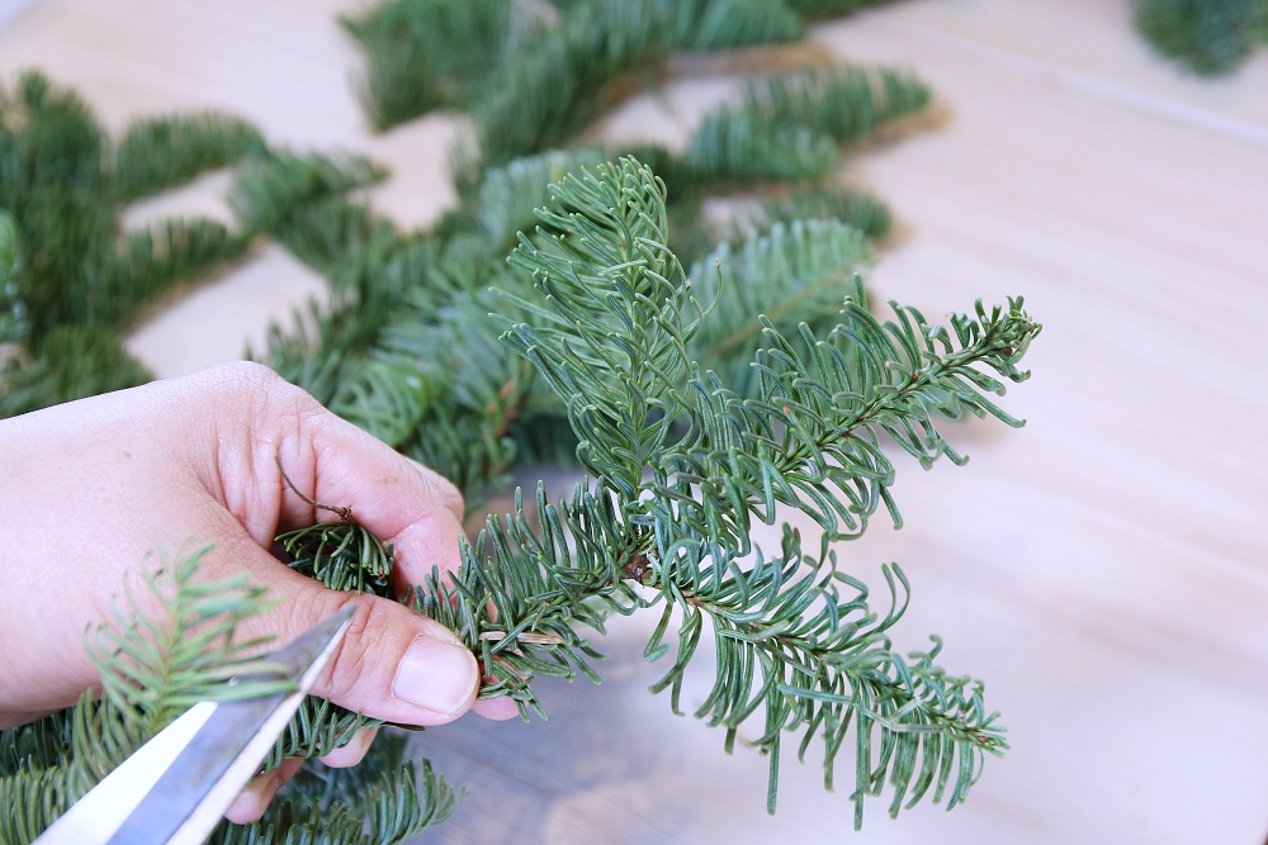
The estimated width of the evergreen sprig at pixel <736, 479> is 0.13 metres.
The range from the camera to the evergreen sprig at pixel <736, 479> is 0.21 metres.
